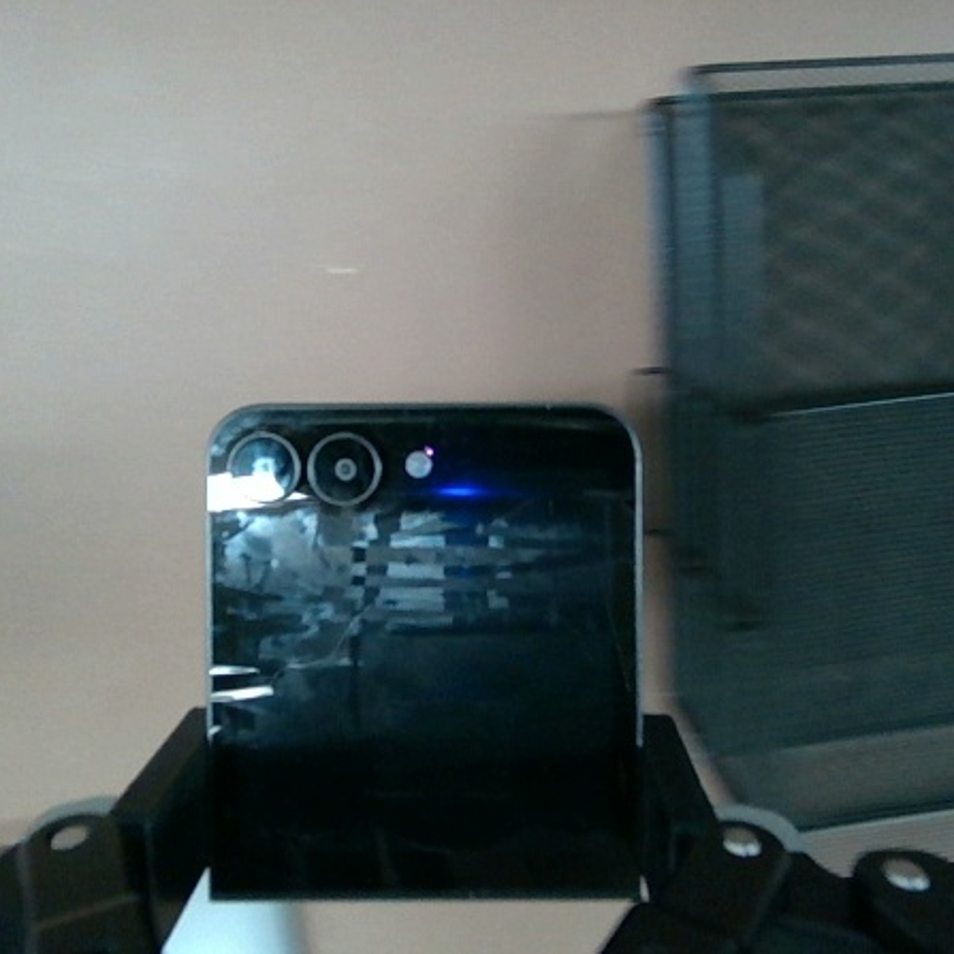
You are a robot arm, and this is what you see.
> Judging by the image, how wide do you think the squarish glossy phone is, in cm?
The true width of the squarish glossy phone is 7.4 cm.
